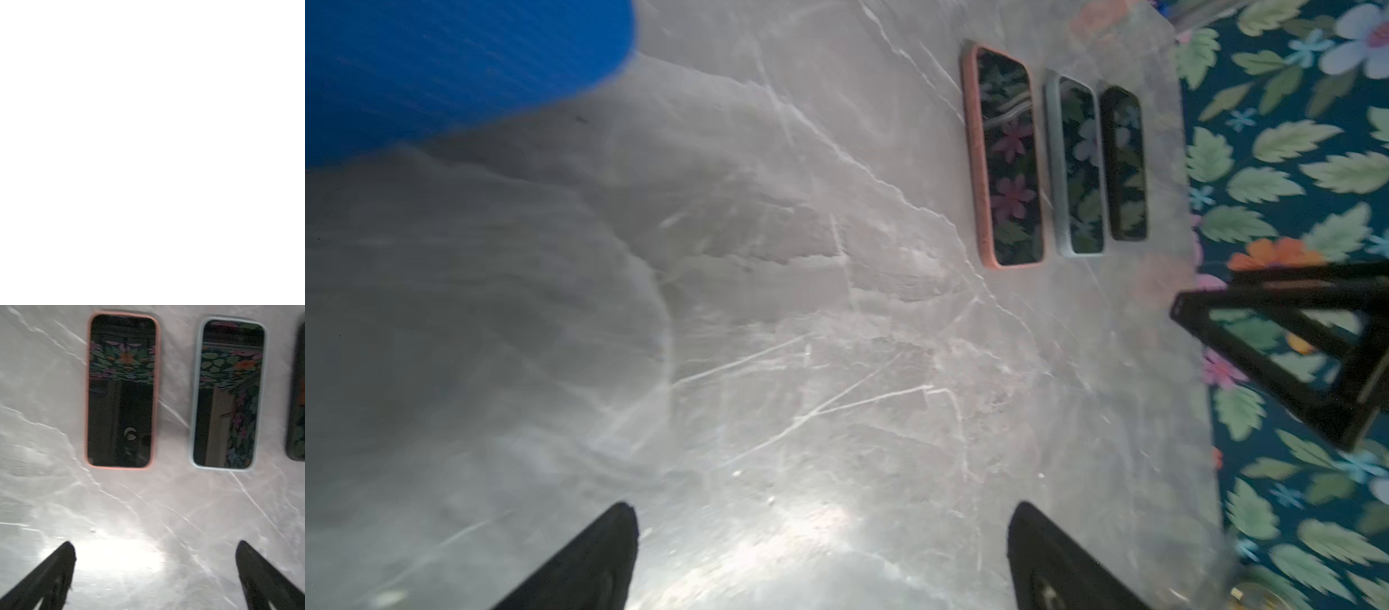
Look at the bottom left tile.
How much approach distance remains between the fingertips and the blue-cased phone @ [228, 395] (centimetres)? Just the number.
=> 12.7
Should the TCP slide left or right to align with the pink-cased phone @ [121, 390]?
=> left
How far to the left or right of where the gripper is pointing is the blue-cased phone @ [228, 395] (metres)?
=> 0.083 to the right
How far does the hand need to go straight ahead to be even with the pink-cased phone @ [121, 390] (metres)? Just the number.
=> 0.127
